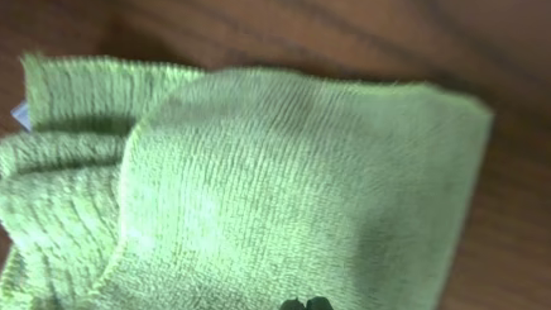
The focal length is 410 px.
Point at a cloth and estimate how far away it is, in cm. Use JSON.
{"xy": [206, 195], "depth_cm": 13.5}
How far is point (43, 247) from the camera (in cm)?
15.0
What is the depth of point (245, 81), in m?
0.155
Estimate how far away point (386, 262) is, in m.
0.141
